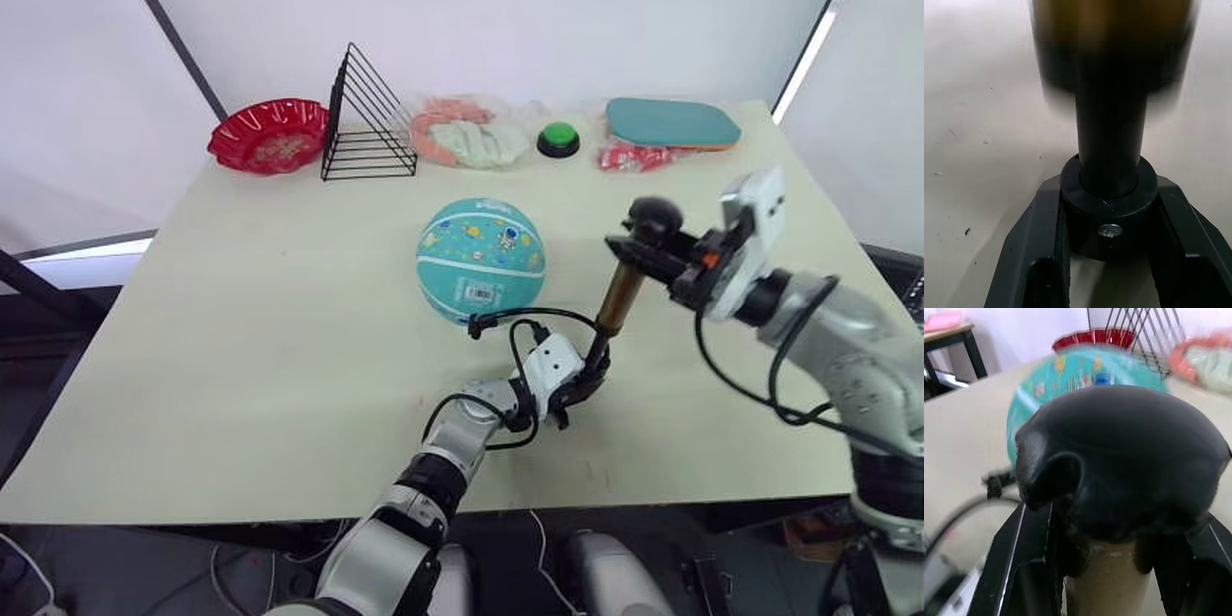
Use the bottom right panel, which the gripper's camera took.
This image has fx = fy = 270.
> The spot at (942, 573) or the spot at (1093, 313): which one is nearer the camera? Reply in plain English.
The spot at (942, 573), by the look of it.
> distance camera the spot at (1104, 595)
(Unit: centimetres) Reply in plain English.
Roughly 7.5 cm from the viewpoint.
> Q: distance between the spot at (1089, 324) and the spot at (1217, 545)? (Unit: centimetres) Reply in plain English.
approx 98.0 cm
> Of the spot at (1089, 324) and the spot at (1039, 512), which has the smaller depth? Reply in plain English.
The spot at (1039, 512), it seems.
